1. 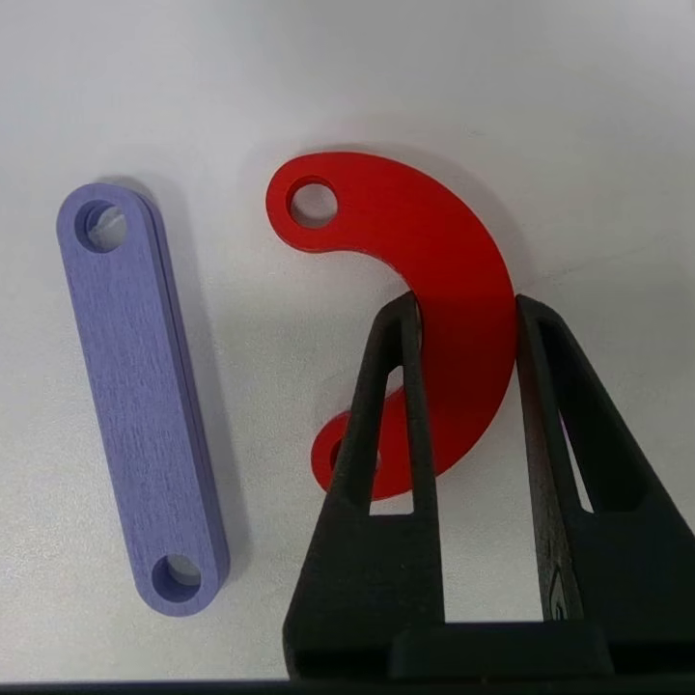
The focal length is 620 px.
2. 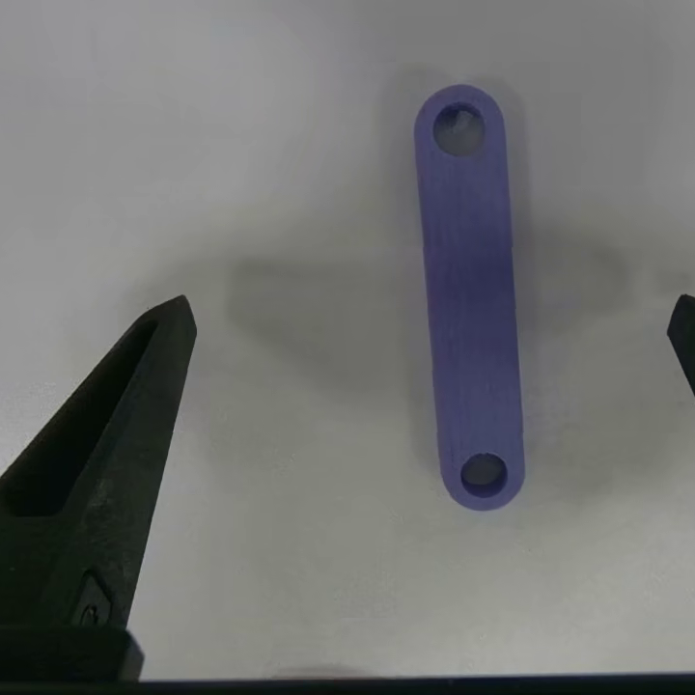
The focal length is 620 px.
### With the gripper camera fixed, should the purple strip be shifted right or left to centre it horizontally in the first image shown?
right

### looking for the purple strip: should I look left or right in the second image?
right

